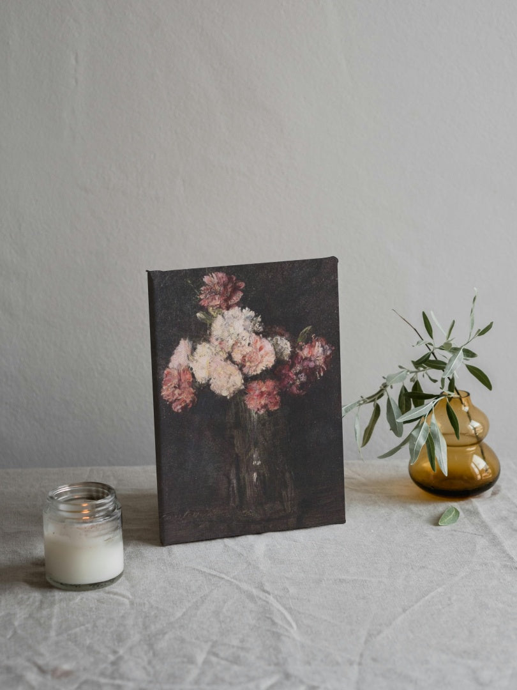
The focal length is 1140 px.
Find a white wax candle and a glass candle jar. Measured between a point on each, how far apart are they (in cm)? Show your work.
White wax candle: pixel (82, 553), depth ≈ 99.1 cm
Glass candle jar: pixel (83, 536), depth ≈ 98.6 cm
Offset in the image plane ≈ 1.5 cm
Depth offset = 99.1 - 98.6 = 0.5 cm
Straight-line distance = √(offset in the image plane² + depth offset²) = √(1.5² + 0.5²) = 1.6 cm
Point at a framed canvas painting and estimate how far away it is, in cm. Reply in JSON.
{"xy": [247, 398], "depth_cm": 107.4}
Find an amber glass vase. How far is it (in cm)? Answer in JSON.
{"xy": [459, 453], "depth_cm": 116.2}
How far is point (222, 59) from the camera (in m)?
1.282
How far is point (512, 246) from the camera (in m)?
1.363
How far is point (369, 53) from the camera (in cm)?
129.7
